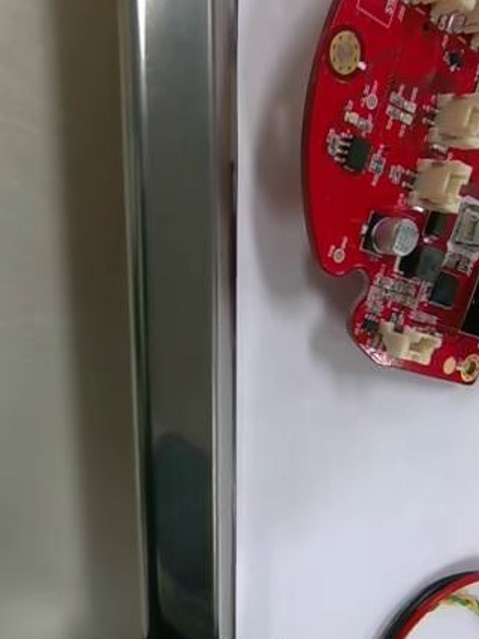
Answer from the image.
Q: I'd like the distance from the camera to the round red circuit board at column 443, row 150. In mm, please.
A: 126mm
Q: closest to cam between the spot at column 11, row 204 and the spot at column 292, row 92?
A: the spot at column 11, row 204
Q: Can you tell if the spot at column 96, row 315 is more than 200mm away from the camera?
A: nope
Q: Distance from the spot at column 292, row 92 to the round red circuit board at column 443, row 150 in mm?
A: 33mm
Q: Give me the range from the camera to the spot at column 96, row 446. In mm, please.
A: 109mm
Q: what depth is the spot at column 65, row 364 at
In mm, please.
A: 104mm
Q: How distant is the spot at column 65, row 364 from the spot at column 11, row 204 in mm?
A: 29mm
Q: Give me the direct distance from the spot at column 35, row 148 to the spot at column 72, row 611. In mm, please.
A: 87mm
